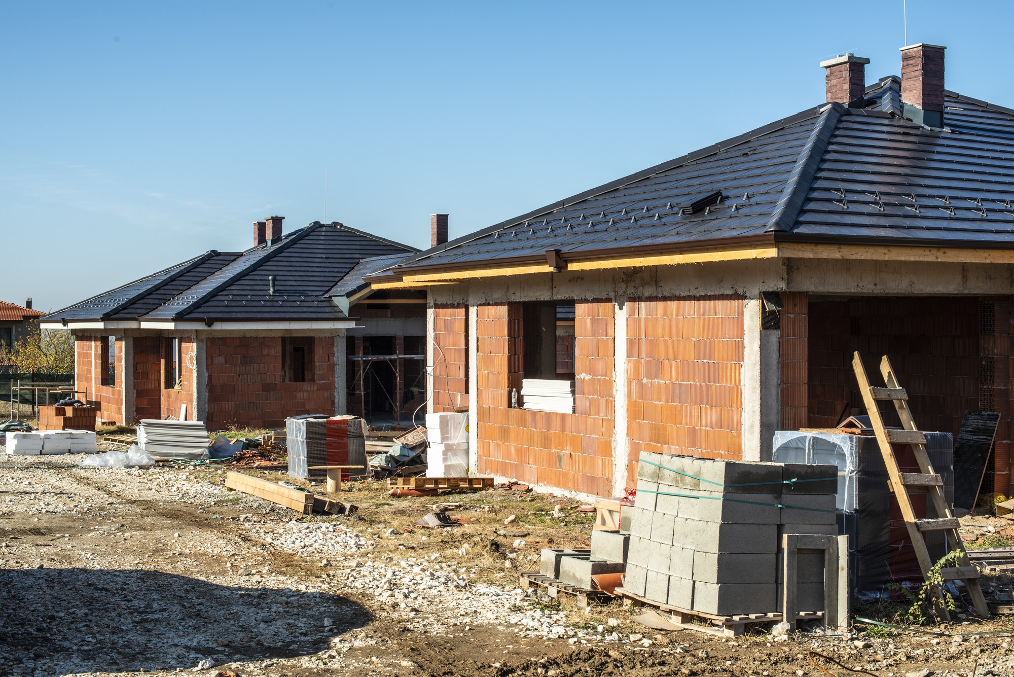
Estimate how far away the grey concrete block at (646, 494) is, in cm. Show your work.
Opposite edges: (648, 481), (644, 508)
Physical span ≈ 24.0 cm
Span in pixels = √((648 - 644)² + (508 - 481)²) = 27 px
Focal length ≈ 970 px
Distance from the camera = focal length × physical span / span in pixels = 970 × 24.0 / 27 = 862.2 cm
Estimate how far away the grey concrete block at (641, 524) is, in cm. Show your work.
Opposite edges: (642, 508), (642, 537)
Physical span ≈ 25.2 cm
Span in pixels = 537 - 508 = 29 px
Distance from the camera = focal length × physical span / span in pixels = 970 × 25.2 / 29 = 842.9 cm
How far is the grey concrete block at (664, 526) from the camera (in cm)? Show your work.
Opposite edges: (664, 513), (660, 542)
Physical span ≈ 24.6 cm
Span in pixels = √((664 - 660)² + (542 - 513)²) = 29 px
Distance from the camera = focal length × physical span / span in pixels = 970 × 24.6 / 29 = 822.8 cm
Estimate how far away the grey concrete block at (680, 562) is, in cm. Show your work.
Opposite edges: (681, 547), (681, 577)
Physical span ≈ 24.5 cm
Span in pixels = 577 - 547 = 30 px
Distance from the camera = focal length × physical span / span in pixels = 970 × 24.5 / 30 = 792.2 cm
